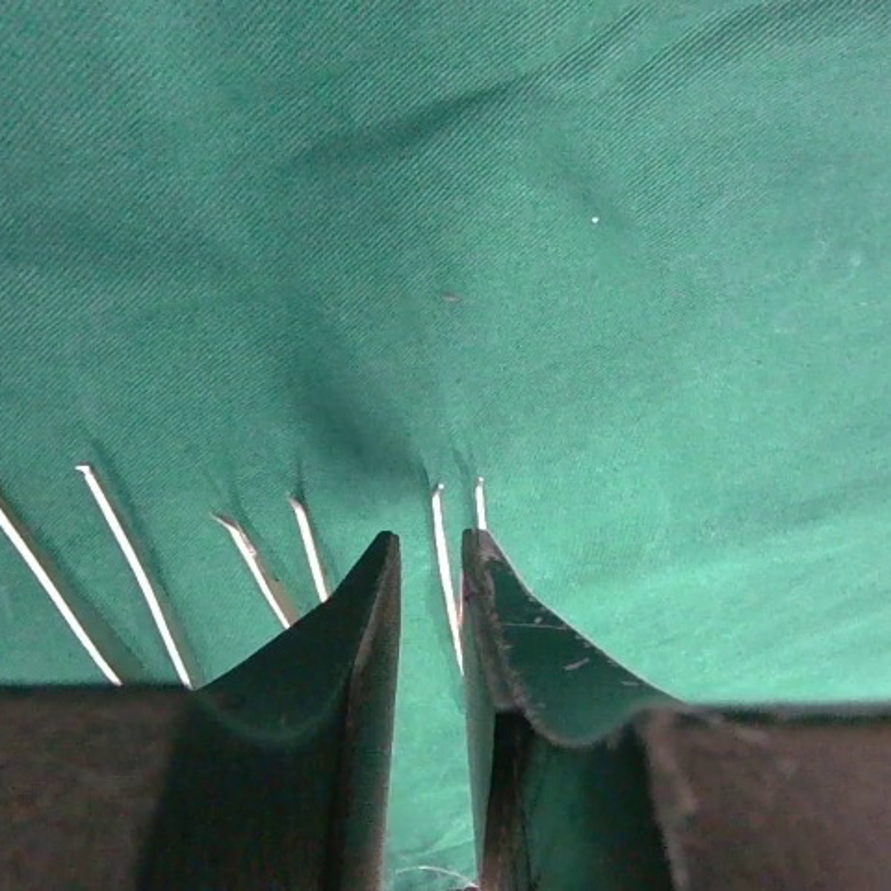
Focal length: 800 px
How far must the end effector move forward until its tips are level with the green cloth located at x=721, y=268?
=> 3.1 centimeters
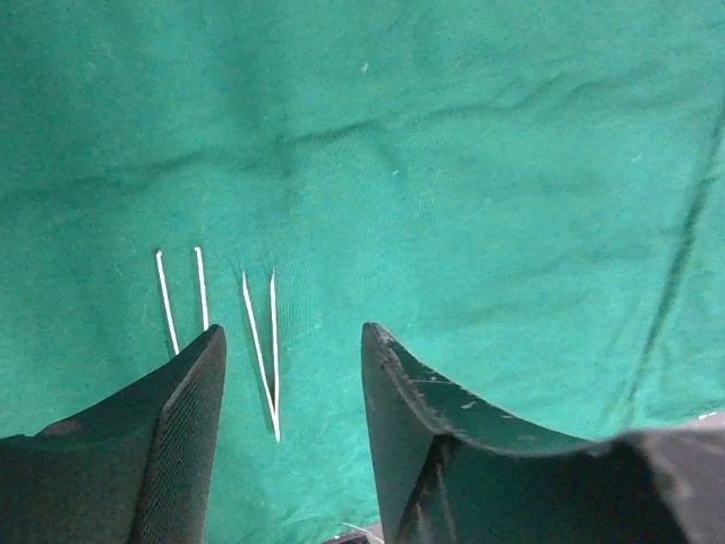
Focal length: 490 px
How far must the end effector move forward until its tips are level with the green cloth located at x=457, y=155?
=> 10.0 centimeters
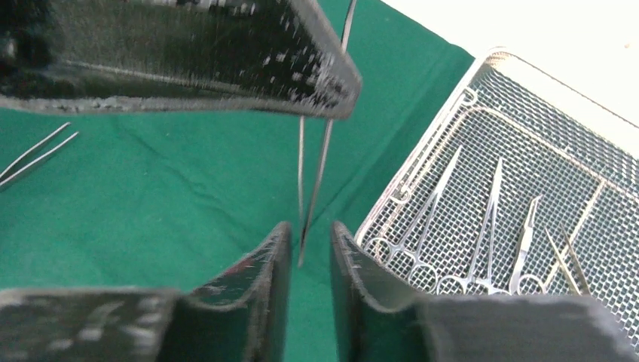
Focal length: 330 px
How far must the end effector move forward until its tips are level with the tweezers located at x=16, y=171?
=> 15.2 centimeters
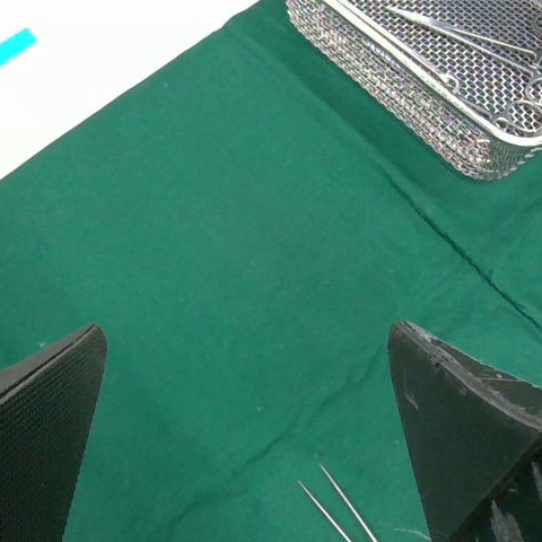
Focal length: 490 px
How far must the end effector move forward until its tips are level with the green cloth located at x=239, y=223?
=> 19.0 centimeters
